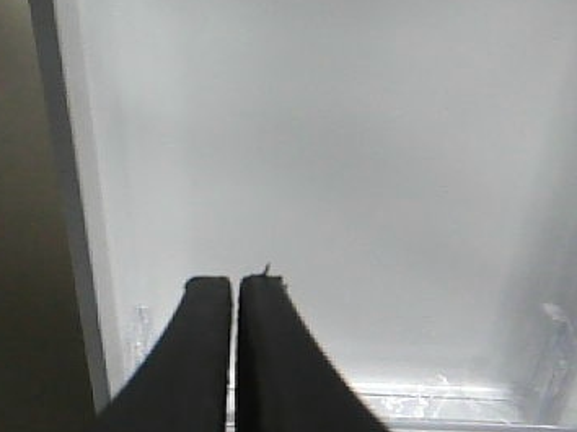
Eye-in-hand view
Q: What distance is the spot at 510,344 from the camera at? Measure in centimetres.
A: about 55.5 cm
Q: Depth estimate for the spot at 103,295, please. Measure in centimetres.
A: about 47.3 cm
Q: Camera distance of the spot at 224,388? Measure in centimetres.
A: about 9.0 cm
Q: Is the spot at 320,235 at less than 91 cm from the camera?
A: yep
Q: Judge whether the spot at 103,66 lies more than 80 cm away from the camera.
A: nope
